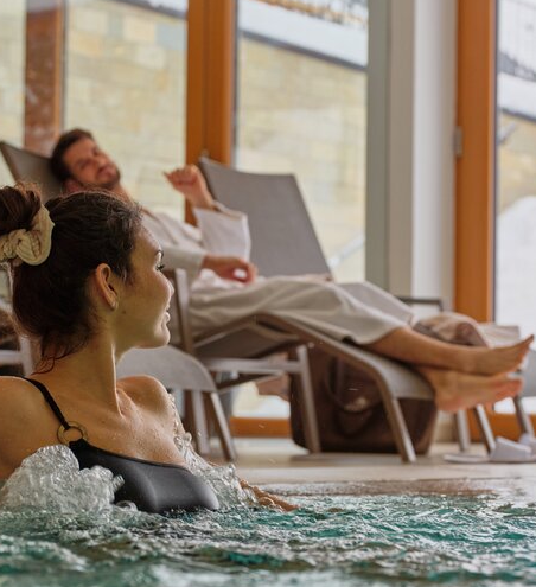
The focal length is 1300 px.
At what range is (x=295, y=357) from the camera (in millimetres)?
4833

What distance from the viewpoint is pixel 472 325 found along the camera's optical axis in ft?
14.2

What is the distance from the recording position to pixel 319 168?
649 centimetres

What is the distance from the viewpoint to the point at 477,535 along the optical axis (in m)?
1.96

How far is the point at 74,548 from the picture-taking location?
1644 millimetres

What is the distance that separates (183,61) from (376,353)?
3023 millimetres

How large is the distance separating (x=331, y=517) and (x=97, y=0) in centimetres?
519

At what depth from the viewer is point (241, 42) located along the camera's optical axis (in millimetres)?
6731

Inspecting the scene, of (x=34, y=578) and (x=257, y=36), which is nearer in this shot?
(x=34, y=578)

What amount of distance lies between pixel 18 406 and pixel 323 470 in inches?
71.1

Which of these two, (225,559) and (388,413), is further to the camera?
(388,413)

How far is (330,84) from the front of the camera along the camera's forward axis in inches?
255

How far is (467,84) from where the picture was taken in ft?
20.2

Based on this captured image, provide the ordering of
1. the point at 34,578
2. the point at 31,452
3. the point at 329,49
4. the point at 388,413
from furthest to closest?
the point at 329,49
the point at 388,413
the point at 31,452
the point at 34,578

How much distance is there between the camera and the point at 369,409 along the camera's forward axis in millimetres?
4679

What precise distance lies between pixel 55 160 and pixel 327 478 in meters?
2.27

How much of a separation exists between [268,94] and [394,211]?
1065 mm

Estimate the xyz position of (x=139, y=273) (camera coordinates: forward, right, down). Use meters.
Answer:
(2.05, -0.20, -0.03)

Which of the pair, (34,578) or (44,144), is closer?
(34,578)

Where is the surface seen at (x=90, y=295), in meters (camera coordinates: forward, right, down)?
(2.02, -0.27, 0.00)

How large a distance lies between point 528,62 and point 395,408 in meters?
2.59

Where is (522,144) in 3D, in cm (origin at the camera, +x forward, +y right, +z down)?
(606, 118, -69)

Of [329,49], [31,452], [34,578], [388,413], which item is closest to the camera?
[34,578]
